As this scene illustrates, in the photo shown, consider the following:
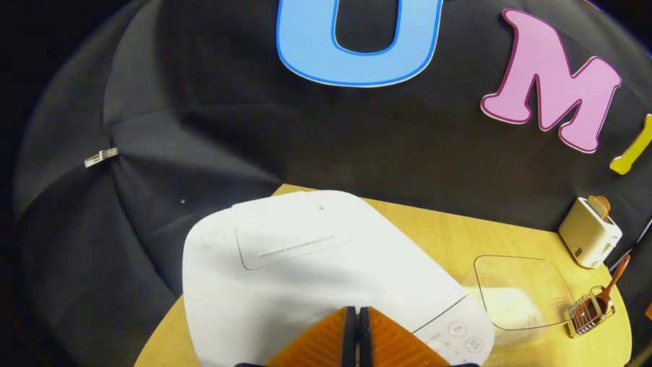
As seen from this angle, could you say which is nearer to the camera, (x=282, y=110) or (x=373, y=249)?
(x=373, y=249)

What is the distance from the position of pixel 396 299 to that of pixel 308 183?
47.5 cm

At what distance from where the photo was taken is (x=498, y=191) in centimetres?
46.4

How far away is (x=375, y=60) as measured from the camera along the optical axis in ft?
1.148

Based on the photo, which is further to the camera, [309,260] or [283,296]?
[309,260]

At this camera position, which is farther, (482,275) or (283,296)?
(482,275)

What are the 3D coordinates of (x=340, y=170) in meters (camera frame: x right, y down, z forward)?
(0.033, -0.037, 0.553)

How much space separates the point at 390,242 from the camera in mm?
222

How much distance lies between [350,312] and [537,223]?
72.5cm

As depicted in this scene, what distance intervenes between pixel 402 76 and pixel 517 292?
520 millimetres

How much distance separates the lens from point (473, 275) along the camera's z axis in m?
0.297

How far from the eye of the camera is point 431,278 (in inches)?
6.85

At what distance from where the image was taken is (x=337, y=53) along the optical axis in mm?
357

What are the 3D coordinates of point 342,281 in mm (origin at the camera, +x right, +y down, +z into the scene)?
(12, 94, 183)

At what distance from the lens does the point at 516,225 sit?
0.520 metres

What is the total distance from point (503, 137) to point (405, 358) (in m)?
0.487

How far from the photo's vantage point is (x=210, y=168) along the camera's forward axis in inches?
23.88
